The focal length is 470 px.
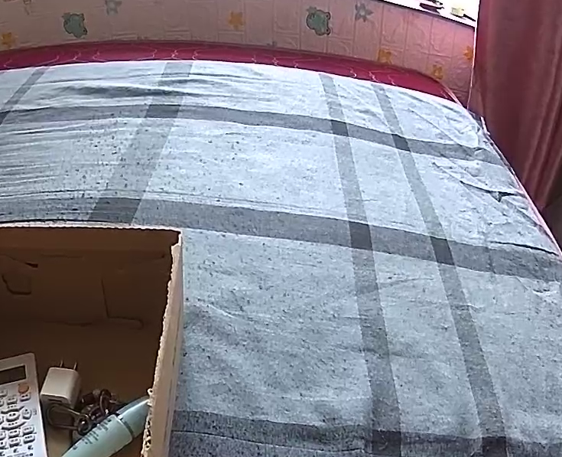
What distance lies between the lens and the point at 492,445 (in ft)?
1.232

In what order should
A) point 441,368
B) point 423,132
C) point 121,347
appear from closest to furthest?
1. point 121,347
2. point 441,368
3. point 423,132

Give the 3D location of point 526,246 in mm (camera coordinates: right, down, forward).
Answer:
(370, 2, 641)

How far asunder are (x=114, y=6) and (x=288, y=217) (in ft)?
3.287

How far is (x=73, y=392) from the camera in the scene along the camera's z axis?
0.335 metres

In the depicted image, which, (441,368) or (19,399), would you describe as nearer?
(19,399)

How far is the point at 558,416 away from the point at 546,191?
1.068 metres

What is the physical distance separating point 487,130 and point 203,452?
1215 millimetres

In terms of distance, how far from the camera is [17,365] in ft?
1.145

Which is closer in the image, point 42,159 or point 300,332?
point 300,332

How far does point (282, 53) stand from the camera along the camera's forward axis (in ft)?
4.161

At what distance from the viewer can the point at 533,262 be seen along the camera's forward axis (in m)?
0.615

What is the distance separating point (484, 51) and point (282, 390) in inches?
44.71

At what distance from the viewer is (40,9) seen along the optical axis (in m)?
1.185

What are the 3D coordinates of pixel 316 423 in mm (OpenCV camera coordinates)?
(34, 159, 371)

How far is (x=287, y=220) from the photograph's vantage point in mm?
591

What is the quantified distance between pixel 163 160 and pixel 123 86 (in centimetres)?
28.7

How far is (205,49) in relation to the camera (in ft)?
4.040

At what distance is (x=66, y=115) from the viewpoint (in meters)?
0.765

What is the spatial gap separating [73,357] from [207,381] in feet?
0.413

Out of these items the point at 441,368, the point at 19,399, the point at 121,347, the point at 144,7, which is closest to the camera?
the point at 19,399

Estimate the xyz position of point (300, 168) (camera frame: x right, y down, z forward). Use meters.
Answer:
(0.032, -0.090, 0.700)

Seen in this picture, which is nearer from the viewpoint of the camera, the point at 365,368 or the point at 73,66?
the point at 365,368
